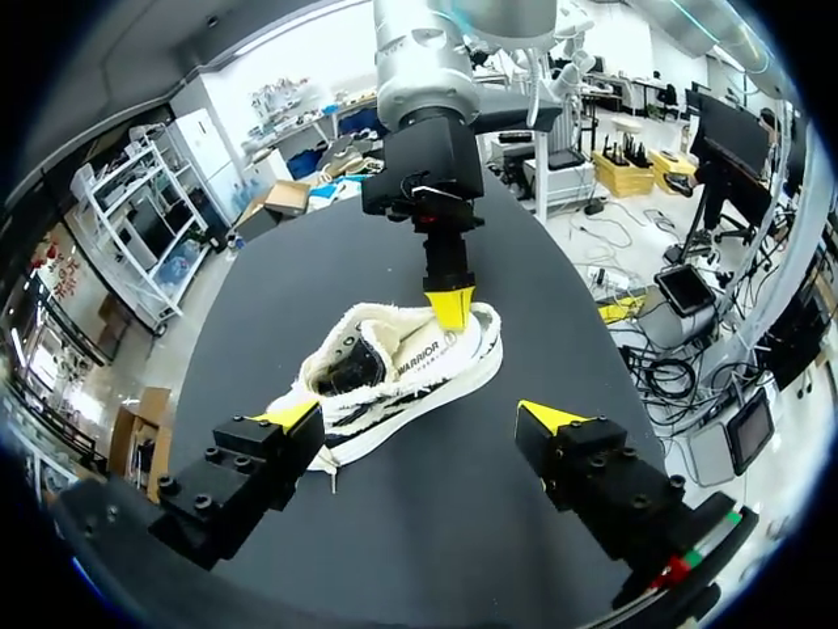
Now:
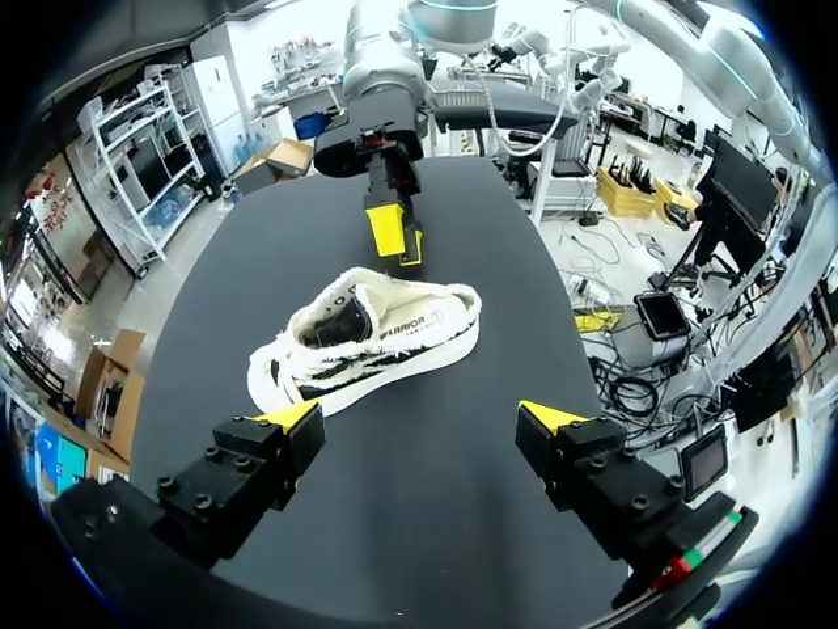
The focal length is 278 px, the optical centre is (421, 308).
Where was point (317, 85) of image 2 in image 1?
[302, 123]
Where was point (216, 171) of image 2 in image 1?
[219, 222]
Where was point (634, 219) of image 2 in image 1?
[637, 197]
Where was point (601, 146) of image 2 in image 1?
[590, 130]
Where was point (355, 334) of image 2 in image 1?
[368, 376]
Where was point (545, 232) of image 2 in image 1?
[553, 229]
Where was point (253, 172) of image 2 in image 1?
[253, 218]
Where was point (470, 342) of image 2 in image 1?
[495, 363]
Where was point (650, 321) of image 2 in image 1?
[674, 298]
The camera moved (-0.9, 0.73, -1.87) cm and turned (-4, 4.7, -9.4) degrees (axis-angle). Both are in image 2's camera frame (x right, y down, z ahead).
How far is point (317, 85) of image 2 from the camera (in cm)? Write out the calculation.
In image 1: (302, 123)
Lens distortion: too large to triangulate
Estimated depth ≈ 293.9 cm
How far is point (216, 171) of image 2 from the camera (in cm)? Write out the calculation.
In image 1: (219, 222)
Lens distortion: too large to triangulate
Estimated depth ≈ 255.9 cm
